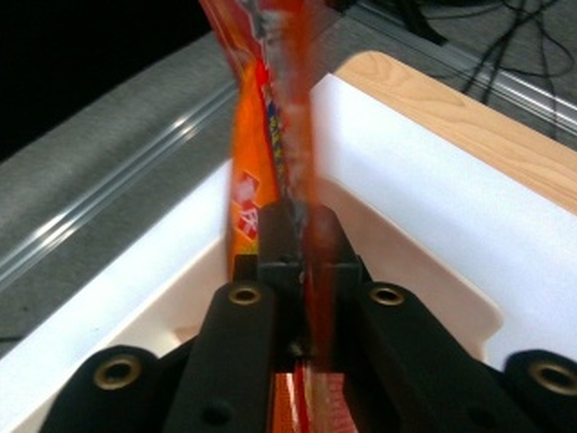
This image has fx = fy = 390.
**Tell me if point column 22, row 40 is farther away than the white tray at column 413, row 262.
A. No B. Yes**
B

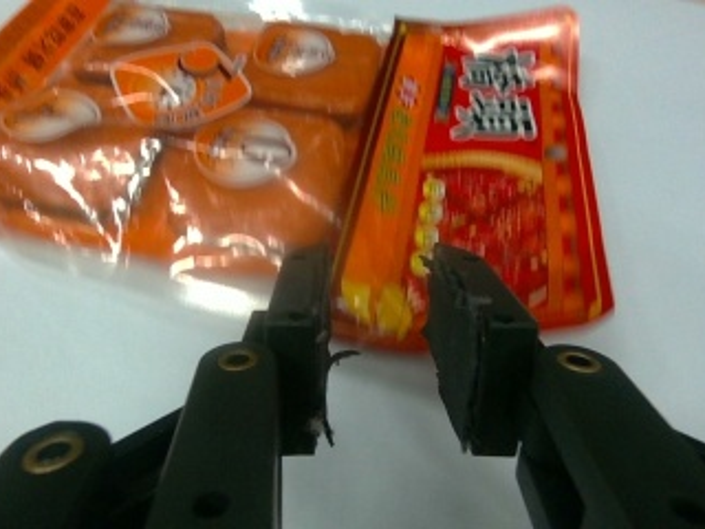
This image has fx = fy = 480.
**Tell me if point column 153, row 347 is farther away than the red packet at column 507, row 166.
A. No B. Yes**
A

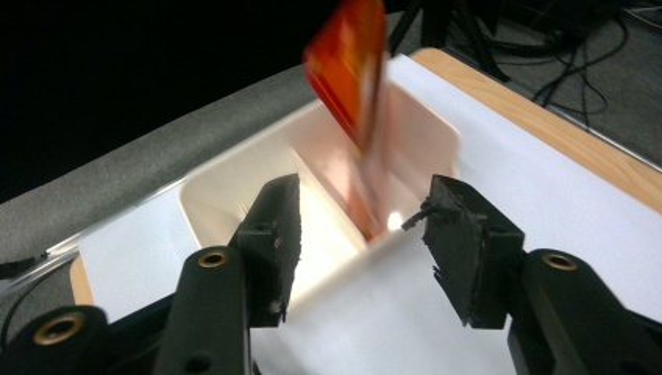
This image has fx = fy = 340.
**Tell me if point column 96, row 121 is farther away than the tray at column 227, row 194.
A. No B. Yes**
B

